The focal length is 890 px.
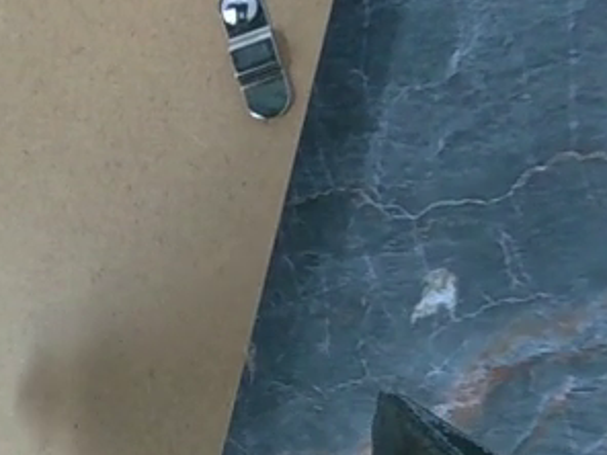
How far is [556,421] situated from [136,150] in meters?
0.093

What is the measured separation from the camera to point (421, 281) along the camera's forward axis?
174 mm

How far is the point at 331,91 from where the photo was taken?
0.570ft

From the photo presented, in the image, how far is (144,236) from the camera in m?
0.159

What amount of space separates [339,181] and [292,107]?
0.023 meters

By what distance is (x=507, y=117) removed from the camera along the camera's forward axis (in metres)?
0.171

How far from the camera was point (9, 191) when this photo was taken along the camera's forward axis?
16.0 cm

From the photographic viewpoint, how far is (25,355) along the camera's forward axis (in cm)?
16.1

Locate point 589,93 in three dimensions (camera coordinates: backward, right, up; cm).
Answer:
(-17.0, 5.0, 2.3)

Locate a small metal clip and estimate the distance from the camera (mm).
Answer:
(251,46), 154 mm

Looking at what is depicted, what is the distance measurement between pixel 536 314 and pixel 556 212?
19 mm

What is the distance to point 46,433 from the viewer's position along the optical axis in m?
0.162

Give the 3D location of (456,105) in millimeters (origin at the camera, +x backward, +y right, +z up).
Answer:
(-172, 27, 22)

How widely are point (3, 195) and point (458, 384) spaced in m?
0.093

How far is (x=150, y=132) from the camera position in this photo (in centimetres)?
15.8
